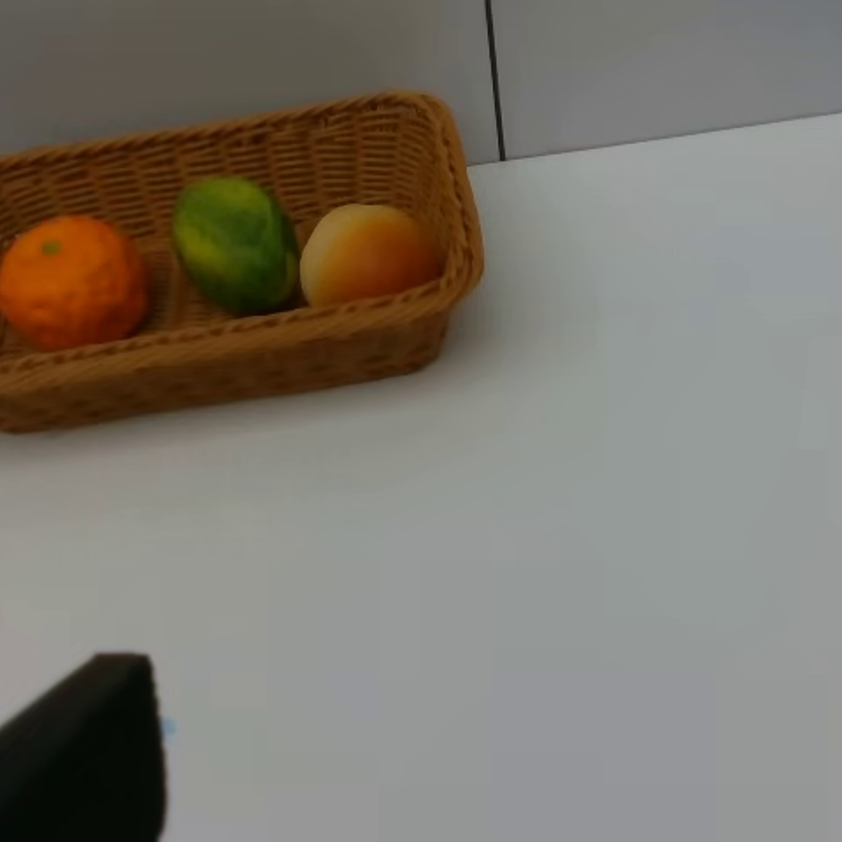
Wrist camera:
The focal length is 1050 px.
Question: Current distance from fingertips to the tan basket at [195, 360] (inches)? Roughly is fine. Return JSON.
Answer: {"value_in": 16}

